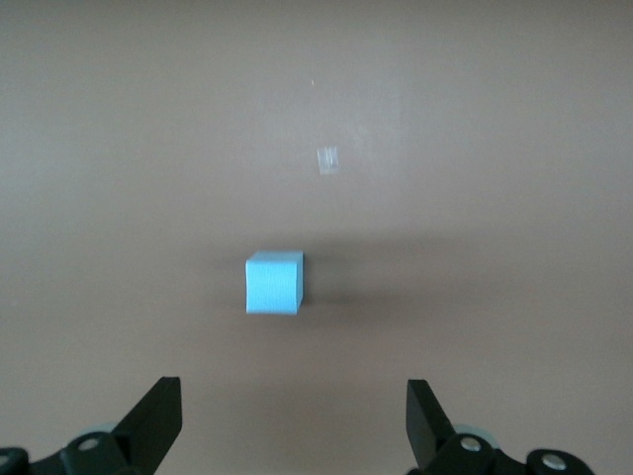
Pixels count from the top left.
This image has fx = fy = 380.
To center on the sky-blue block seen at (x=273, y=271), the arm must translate left.
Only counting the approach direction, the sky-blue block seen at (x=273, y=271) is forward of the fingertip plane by 0.28 m.
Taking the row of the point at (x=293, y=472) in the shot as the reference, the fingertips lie above it.
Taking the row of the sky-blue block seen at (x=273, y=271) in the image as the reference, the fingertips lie below it.
